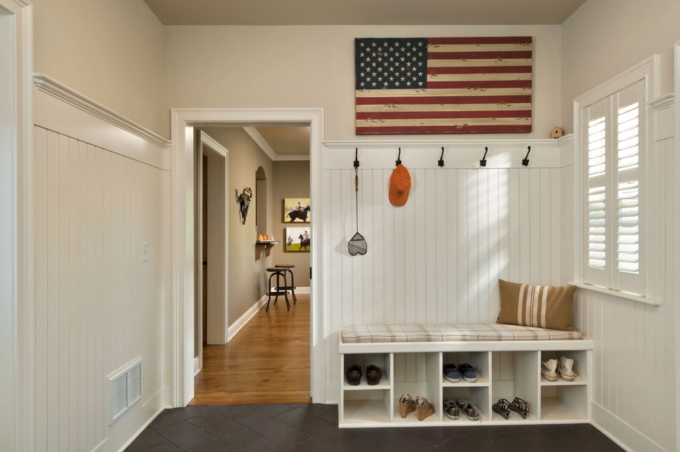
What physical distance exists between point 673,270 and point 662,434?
835 mm

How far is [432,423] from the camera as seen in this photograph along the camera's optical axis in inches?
108

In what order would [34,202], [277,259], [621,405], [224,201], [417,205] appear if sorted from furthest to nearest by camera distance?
[277,259]
[224,201]
[417,205]
[621,405]
[34,202]

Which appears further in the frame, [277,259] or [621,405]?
[277,259]

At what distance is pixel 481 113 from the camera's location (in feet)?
10.2

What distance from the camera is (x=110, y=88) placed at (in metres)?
2.37

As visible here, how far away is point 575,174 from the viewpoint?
9.43ft

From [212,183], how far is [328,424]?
2.86m

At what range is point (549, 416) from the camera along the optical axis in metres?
2.80

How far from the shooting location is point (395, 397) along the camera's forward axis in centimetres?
304

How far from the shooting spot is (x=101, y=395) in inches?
88.0

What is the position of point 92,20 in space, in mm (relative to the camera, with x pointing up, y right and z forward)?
(1055, -1274, 2207)

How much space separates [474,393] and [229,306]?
9.82 feet

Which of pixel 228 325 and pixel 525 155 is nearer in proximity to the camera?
pixel 525 155

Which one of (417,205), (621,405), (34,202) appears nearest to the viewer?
(34,202)

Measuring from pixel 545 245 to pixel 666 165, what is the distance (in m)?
1.06

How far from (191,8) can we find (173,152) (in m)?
0.97

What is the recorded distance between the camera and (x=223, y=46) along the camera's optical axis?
310 centimetres

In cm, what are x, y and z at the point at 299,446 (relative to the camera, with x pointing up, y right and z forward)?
(-127, -23, 246)

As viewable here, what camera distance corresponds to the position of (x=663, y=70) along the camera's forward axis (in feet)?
7.16

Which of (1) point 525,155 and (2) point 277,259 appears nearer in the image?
(1) point 525,155

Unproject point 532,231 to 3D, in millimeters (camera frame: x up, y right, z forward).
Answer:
(-37, 1390, 3094)

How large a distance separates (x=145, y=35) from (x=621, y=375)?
360 cm
